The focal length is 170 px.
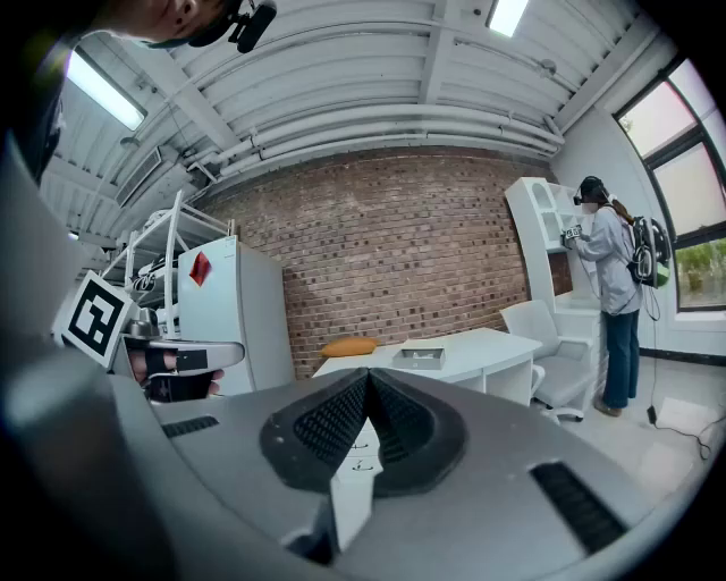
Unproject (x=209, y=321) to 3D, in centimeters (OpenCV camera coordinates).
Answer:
(-84.6, 19.3, 71.5)

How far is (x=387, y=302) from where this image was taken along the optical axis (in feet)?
4.27

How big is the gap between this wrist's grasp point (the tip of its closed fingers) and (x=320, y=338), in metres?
1.30

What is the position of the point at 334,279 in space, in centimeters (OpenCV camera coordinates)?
(-26.1, -4.8, 133.6)

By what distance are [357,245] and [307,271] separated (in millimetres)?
459

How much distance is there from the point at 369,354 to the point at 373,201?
1222mm

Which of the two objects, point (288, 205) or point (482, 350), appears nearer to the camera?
point (482, 350)

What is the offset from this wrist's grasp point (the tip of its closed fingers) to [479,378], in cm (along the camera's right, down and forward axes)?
(54.0, 38.8, 56.3)

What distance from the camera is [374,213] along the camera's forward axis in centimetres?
137.0

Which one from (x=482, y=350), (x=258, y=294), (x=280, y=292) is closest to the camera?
(x=482, y=350)

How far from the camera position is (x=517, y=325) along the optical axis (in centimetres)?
94.7

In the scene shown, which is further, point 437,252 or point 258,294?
point 437,252

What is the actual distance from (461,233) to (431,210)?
320 millimetres

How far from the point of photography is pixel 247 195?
1461 millimetres

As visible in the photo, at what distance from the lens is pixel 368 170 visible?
1415mm

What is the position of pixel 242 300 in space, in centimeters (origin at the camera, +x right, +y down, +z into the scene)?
(-65.5, 7.6, 78.0)

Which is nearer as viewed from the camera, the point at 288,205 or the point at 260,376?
the point at 260,376

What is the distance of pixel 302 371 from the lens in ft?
4.20

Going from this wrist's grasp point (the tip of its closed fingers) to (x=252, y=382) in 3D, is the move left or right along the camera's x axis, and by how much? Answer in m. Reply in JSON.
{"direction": "left", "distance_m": 0.582}

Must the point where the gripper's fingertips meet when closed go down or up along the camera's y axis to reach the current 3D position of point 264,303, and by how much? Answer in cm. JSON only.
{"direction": "down", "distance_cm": 6.1}

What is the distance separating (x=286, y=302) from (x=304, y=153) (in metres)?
1.45

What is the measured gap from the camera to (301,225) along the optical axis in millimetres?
1392

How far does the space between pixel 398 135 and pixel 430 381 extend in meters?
1.87

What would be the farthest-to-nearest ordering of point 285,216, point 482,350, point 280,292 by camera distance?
point 285,216
point 280,292
point 482,350

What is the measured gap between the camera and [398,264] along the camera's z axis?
1323 mm

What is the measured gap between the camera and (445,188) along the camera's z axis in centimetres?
136.6

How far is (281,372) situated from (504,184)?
2.65m
